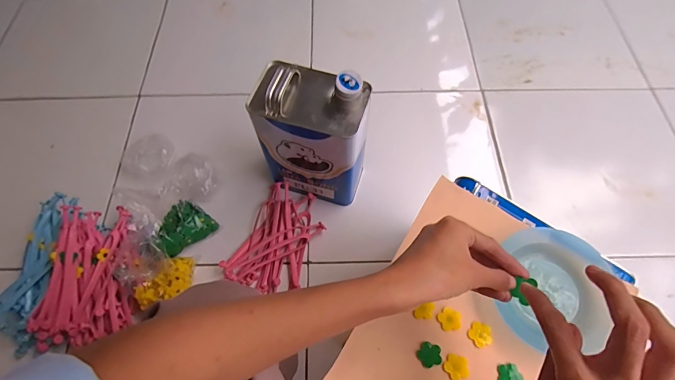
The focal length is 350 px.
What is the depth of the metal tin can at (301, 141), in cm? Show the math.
Opposite edges: (304, 66), (304, 193)
Actual size ≈ 22.0 cm
Apparent size = 193 − 66 = 127 px
Distance from the camera = focal length × actual size ÷ apparent size = 350 × 22.0 ÷ 127 = 60.6 cm
